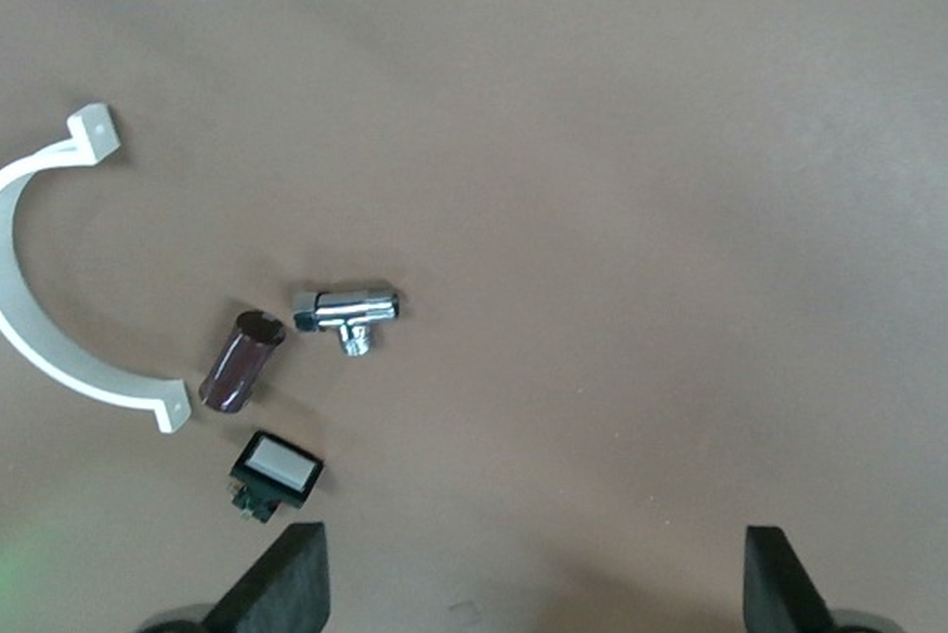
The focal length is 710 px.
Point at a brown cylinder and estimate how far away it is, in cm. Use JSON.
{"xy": [241, 360], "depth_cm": 41.4}
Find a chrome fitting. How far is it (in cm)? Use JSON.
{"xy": [345, 309], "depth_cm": 40.7}
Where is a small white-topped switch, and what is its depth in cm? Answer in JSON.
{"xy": [278, 473], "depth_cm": 45.1}
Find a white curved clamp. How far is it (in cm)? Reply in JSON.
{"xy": [30, 309], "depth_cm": 42.2}
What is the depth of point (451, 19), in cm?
35.7
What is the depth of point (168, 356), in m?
0.443
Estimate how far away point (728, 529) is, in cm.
50.5
